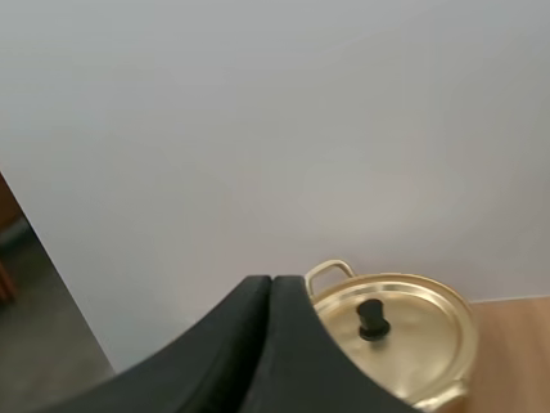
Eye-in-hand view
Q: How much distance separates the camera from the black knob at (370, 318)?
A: 412 mm
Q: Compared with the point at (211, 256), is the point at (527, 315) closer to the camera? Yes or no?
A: yes
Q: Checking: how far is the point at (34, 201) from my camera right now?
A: 591 mm
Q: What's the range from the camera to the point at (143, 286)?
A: 620 mm
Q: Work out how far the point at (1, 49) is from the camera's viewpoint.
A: 499 mm
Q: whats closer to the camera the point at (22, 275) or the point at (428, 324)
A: the point at (428, 324)
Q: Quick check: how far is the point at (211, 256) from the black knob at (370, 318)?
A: 224 mm
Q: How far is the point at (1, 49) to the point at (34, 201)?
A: 172 mm
